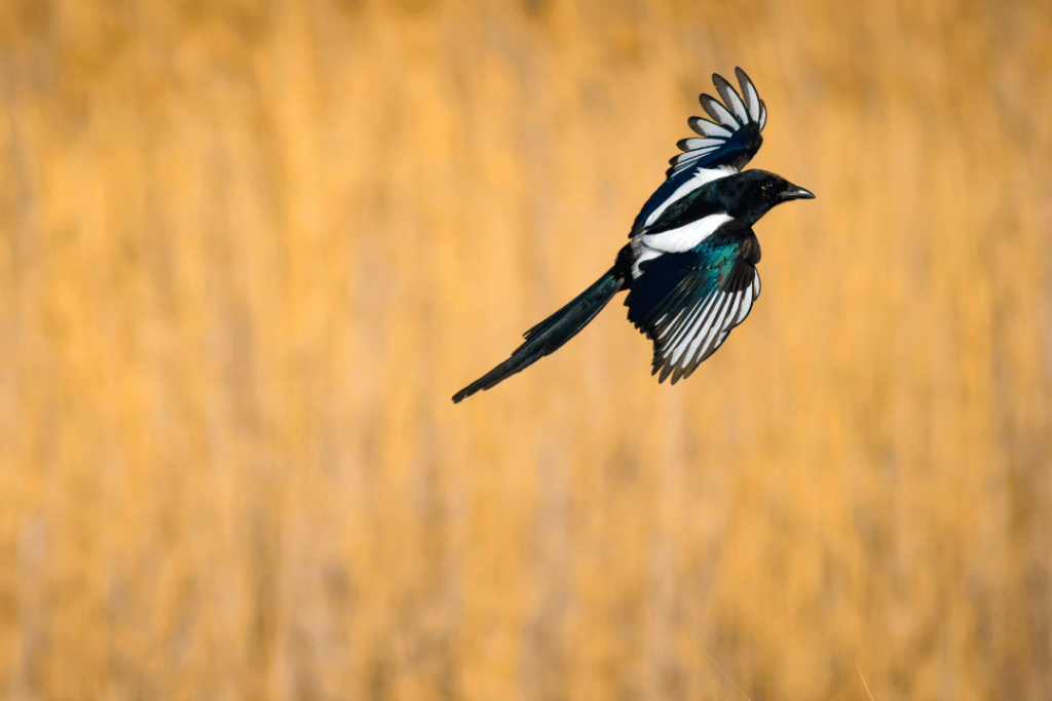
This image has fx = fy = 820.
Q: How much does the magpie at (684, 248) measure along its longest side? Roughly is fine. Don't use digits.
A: Forty-six centimetres.
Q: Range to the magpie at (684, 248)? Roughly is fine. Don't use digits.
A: Eighty-eight centimetres.
